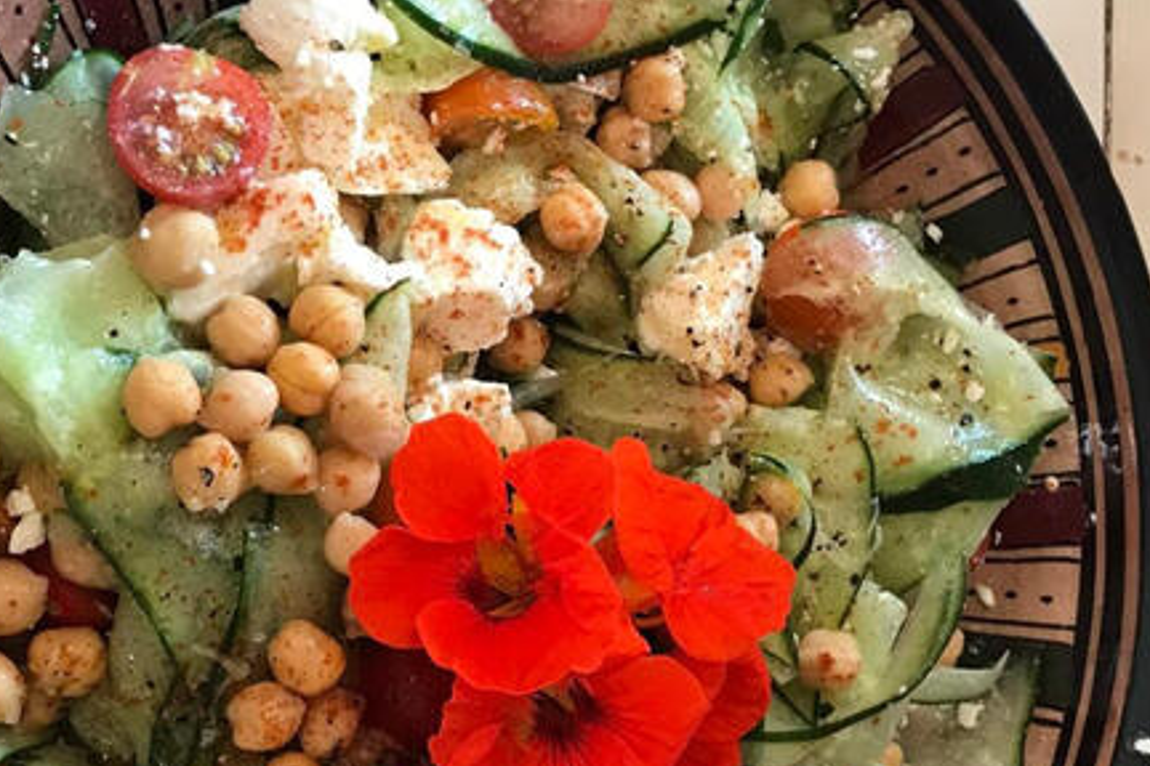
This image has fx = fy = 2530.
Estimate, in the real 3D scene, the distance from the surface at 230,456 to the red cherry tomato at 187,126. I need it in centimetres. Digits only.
5.5
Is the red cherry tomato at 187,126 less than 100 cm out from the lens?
Yep.
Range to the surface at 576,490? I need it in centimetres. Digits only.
40.1
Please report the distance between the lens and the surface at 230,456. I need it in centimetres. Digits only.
41.5
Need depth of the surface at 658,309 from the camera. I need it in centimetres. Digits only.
44.7
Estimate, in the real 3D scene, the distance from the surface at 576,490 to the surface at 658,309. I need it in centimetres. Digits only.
5.9
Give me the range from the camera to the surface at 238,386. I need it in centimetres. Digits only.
41.5
